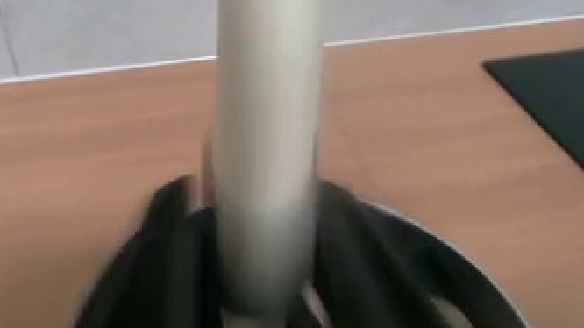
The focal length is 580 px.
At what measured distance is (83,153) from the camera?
49.9cm

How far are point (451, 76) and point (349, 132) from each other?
0.572 feet

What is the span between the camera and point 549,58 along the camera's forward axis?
0.729 meters

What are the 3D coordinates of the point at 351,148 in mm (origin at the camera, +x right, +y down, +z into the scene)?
(55, -14, 559)

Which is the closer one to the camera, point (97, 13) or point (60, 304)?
point (60, 304)

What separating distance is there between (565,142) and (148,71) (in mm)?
430

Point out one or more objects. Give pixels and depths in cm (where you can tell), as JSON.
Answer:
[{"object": "stove", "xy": [581, 100], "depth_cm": 66.4}, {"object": "pale handle", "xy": [272, 109]}, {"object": "smooth pale rod", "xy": [274, 39]}]

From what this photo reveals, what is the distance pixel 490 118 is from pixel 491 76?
86 mm

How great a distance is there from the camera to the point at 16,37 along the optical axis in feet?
1.896

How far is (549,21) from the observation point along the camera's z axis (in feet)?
2.670

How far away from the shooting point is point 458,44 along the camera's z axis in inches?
29.18

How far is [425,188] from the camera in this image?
1.730ft

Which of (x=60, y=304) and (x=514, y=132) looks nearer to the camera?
(x=60, y=304)

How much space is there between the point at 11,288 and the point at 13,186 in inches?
4.32

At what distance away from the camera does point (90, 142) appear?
20.12 inches

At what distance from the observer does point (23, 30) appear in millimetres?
575

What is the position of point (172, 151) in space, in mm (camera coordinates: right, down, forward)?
(-111, -12, 517)

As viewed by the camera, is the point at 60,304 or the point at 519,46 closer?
the point at 60,304
